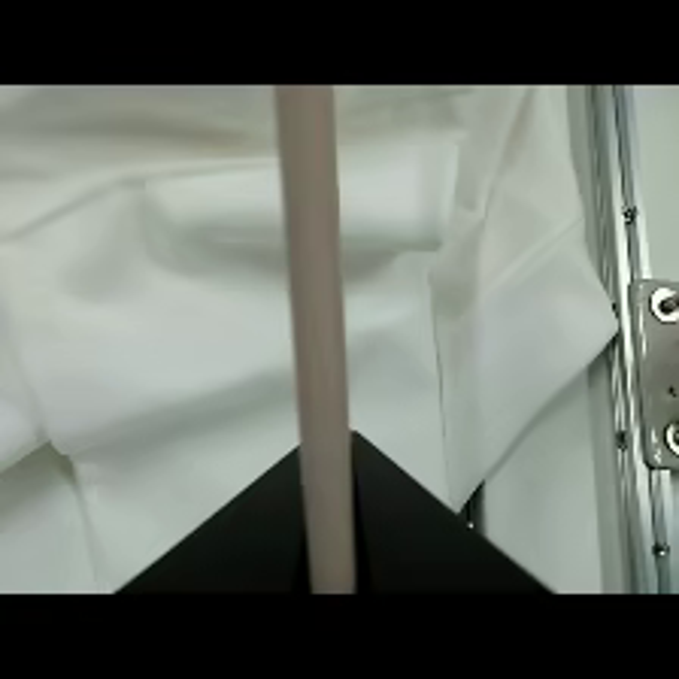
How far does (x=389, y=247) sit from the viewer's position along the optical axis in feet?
1.175

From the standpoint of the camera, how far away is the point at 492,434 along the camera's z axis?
1.166 feet

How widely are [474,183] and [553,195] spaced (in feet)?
0.136

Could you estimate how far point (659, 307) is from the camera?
1.214 ft

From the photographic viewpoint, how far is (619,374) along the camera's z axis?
14.59 inches

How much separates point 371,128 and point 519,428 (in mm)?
172

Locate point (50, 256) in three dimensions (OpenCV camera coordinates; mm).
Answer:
(-121, -43, 329)

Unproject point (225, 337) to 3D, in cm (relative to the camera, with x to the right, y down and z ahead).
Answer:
(-4.3, -0.6, 34.6)

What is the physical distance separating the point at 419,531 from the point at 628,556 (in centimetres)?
32.3

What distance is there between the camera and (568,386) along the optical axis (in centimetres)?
37.2

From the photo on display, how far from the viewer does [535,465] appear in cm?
35.9

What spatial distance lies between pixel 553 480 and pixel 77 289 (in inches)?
9.63

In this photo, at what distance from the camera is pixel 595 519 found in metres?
0.358

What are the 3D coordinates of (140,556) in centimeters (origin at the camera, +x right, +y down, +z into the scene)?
(-7.6, 8.9, 31.6)

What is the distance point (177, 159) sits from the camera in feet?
1.161

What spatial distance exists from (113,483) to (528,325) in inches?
8.27

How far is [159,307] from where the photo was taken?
34.4 cm

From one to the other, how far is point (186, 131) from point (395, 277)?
0.125m
